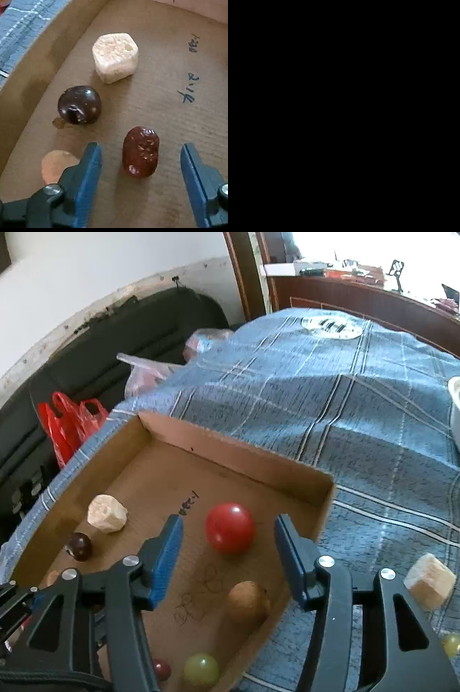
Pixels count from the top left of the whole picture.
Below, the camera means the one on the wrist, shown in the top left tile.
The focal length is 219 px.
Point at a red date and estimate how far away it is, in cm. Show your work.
Location: (141, 151)
Endpoints: (138, 177), (142, 127)
Size in the image = √((142 - 138)² + (177 - 127)²) = 50 px
Actual size ≈ 3.0 cm
Depth = focal length · actual size / size in the image = 219 · 3.0 / 50 = 13.1 cm
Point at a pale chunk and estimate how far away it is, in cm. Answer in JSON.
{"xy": [114, 57], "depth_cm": 14.2}
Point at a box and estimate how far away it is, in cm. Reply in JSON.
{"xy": [58, 21], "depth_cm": 15.0}
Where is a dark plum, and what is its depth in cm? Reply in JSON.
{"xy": [79, 105], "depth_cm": 12.8}
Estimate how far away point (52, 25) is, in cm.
14.6
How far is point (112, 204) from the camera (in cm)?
11.9
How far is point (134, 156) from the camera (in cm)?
12.0
